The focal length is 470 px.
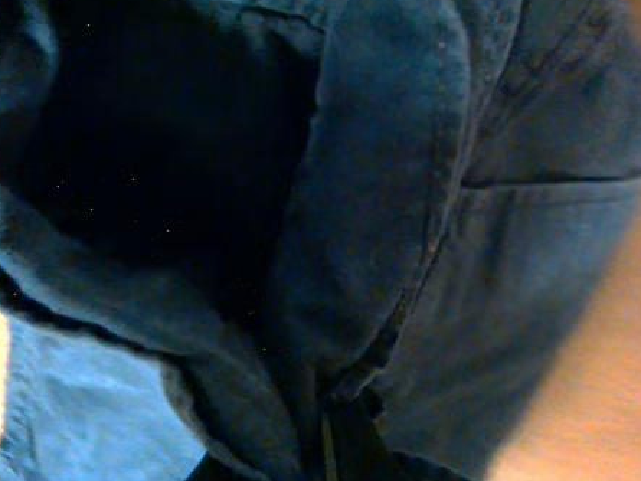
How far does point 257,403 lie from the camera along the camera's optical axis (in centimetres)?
8.1

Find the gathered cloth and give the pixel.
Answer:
[316, 268]

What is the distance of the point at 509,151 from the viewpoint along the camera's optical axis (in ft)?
0.695

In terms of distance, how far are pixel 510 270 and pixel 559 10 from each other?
112 mm

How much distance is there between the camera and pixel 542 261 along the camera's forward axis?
0.220m

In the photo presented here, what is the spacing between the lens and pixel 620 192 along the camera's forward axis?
0.211m

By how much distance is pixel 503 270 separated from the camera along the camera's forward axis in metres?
0.222

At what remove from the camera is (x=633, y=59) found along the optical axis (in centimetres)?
20.1

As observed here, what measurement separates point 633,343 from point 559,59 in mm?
134

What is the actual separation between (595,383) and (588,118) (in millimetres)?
125

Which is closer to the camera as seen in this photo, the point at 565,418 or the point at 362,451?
the point at 362,451

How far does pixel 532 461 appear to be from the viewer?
24.3 cm

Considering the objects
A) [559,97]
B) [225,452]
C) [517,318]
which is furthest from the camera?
[517,318]

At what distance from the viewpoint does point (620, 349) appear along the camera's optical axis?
225mm

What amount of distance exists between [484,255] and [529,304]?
0.106 feet

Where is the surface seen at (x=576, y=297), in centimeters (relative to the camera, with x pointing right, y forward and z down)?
(11.9, 22.3, 2.6)

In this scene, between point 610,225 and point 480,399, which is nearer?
point 610,225

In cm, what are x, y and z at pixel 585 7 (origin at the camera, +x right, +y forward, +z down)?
(11.0, 19.7, -9.7)
